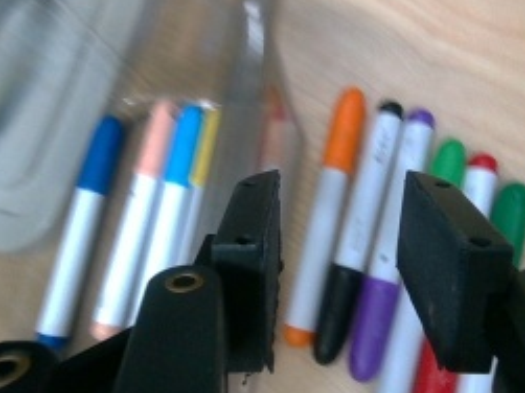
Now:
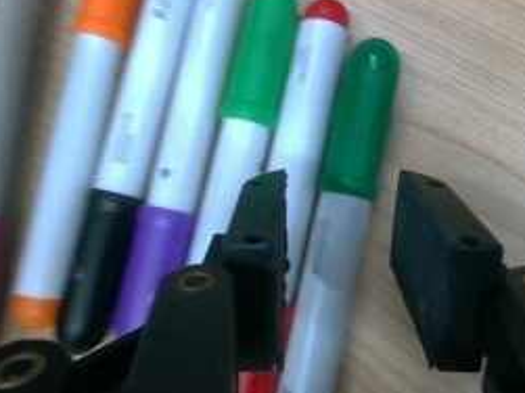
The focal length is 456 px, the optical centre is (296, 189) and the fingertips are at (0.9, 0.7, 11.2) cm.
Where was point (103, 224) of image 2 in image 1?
[341, 287]
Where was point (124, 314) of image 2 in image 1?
[353, 343]
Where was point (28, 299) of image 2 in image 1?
[294, 329]
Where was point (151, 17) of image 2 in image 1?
[372, 160]
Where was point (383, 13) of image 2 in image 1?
[520, 161]
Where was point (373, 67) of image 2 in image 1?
[516, 200]
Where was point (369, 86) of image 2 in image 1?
[514, 213]
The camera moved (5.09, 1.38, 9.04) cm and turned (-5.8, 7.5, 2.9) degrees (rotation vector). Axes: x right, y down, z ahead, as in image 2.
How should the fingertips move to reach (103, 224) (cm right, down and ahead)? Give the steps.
In image 1: (341, 287)
Lens distortion: small
With the camera's turn undone = (341, 287) rotated by (5.8, -7.5, -2.9) degrees = (285, 238)
Disparity in x = 285 − 103 = 182 px
Pixels from centre = 285 − 296 = -11 px
Depth = (focal length × move right − pixels from centre × move ahead) / disparity = (456 × 5.09 − (-11) × 9.04) / 182 = (2321.04 − (-99.44)) / 182 = 2420.48 / 182 = 13.3 cm
Right of the camera = (x − centre x) × depth / focal length = (103 − 296) × 13.3 / 456 = -5.6 cm
Down from the camera = (y − centre y) × depth / focal length = (224 − 189) × 13.3 / 456 = 1.0 cm
From the fingertips = (right, down, depth) − fingertips = (-5.6, 1.0, 13.3) − (0.9, 0.7, 11.2) = (-6.5, 0.3, 2.1) cm
Between the fingers? no
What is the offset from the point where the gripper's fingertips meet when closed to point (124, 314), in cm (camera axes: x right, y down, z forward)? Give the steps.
In image 1: (353, 343)
Lens distortion: small
With the camera's turn undone = (353, 343) rotated by (5.8, -7.5, -2.9) degrees = (299, 291)
Disparity in x = 299 − 124 = 175 px
Pixels from centre = 299 − 296 = 3 px
Depth = (focal length × move right − pixels from centre × move ahead) / disparity = (456 × 5.09 − 3 × 9.04) / 175 = (2321.04 − 27.12) / 175 = 2293.92 / 175 = 13.1 cm
Right of the camera = (x − centre x) × depth / focal length = (124 − 296) × 13.1 / 456 = -4.9 cm
Down from the camera = (y − centre y) × depth / focal length = (314 − 189) × 13.1 / 456 = 3.6 cm
From the fingertips = (right, down, depth) − fingertips = (-4.9, 3.6, 13.1) − (0.9, 0.7, 11.2) = (-5.8, 2.9, 1.9) cm
Between the fingers? no
